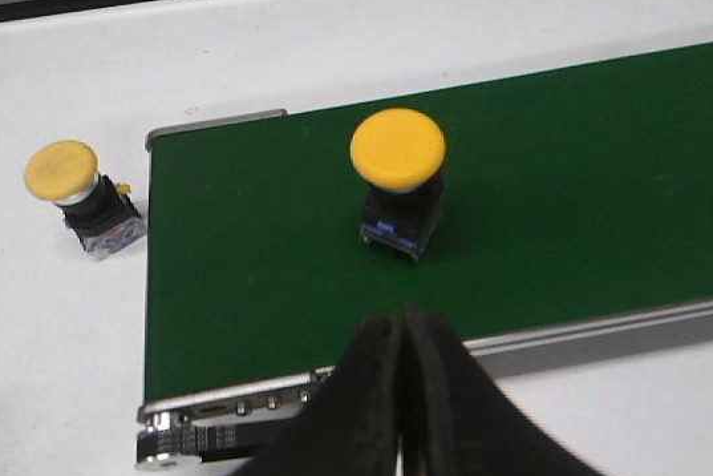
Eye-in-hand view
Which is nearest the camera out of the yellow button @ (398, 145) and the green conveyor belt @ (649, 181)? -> The yellow button.
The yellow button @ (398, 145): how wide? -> Roughly 3.8 cm.
